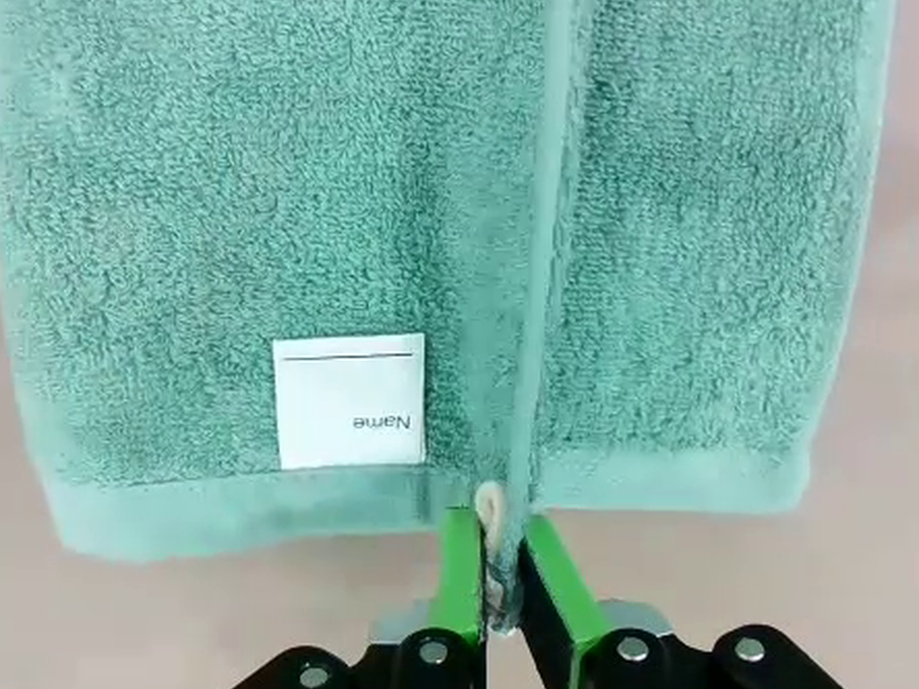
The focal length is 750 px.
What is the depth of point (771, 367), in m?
0.170
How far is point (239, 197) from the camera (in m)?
0.143
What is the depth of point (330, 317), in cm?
15.5
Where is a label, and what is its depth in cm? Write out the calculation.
Location: (350, 400)
Opposite edges: (275, 404), (422, 398)
Apparent size = √((422 - 275)² + (404 - 398)²) = 147 px
True size ≈ 3.2 cm
Depth = focal length · true size / apparent size = 750 · 3.2 / 147 = 16.3 cm
